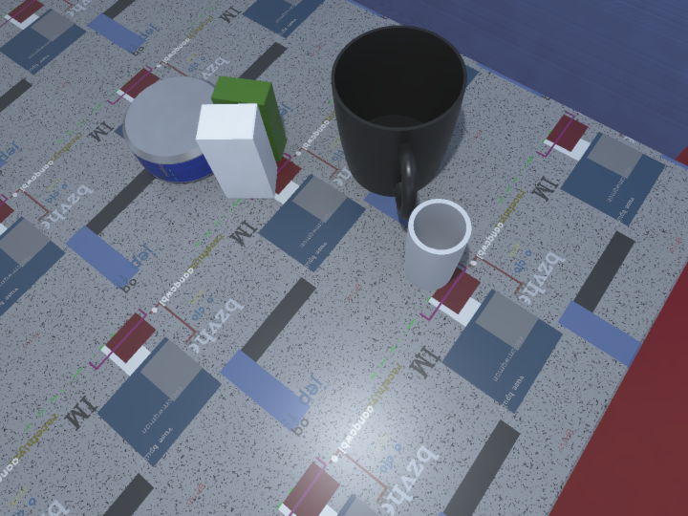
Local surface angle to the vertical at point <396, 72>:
3 deg
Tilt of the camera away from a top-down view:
23 deg
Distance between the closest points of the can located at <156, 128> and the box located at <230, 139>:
0.005 m
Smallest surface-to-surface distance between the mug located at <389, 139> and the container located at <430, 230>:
0.005 m
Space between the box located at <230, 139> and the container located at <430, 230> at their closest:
0.113 m
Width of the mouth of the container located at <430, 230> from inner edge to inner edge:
0.032 m
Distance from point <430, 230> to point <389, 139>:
0.070 m
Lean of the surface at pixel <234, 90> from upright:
90 deg
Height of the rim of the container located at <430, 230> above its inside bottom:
0.065 m
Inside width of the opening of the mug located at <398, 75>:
0.083 m
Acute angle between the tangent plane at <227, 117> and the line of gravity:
90 deg
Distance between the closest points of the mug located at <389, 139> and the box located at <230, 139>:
0.051 m
